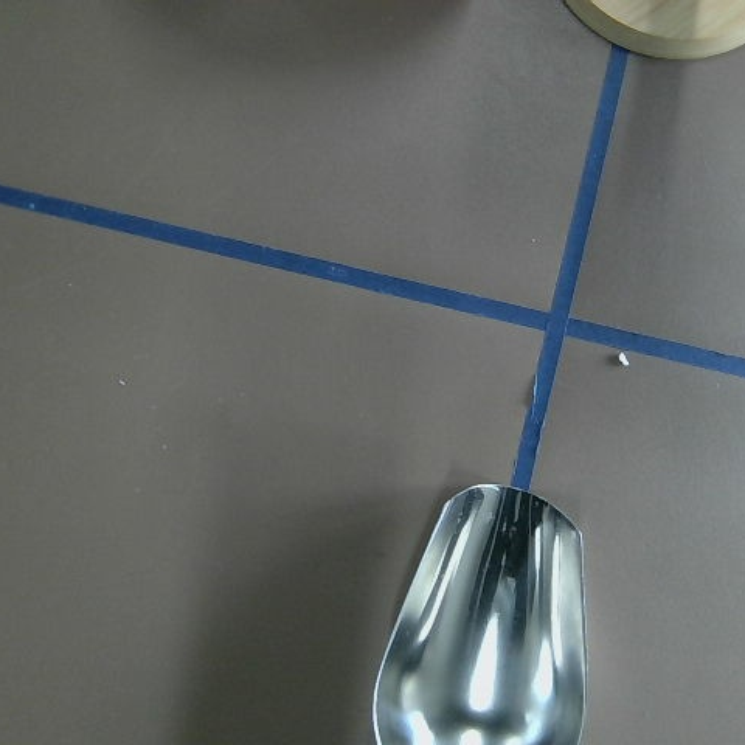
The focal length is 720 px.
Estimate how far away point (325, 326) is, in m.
0.38
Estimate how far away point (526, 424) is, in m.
0.38
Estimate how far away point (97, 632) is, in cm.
36.3
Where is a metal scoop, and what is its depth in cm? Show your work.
Pixel: (485, 666)
Edge pixels: (399, 615), (582, 615)
Size in the image = 582 - 399 = 183 px
Real size ≈ 9.0 cm
Depth = focal length * real size / size in the image = 720 * 9.0 / 183 = 35.4 cm
